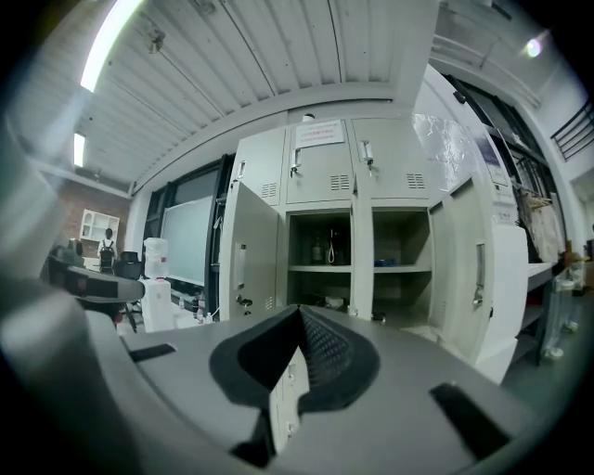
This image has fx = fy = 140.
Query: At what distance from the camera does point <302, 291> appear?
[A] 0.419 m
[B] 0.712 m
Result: [B]
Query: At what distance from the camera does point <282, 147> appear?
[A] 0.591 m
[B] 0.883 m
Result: [A]
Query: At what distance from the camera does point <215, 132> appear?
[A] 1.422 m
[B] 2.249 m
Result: [A]
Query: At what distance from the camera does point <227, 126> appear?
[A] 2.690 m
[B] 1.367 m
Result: [B]
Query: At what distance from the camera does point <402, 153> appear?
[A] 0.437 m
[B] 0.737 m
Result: [A]
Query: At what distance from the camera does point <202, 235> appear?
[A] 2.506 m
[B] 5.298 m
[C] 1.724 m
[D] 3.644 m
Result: [C]
